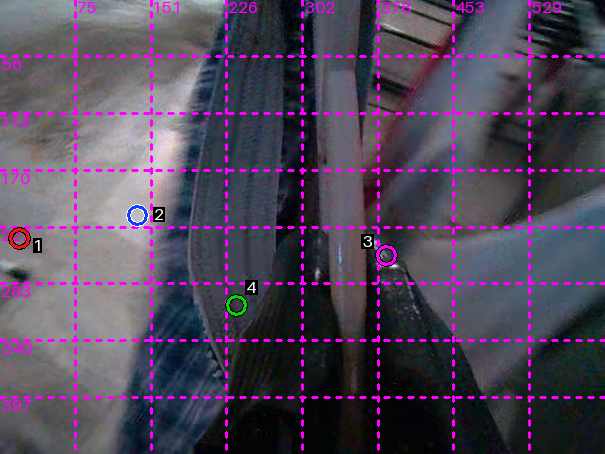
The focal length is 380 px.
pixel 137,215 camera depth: 92 centimetres
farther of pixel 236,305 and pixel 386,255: pixel 236,305
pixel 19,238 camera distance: 84 centimetres
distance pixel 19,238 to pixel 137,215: 24 centimetres
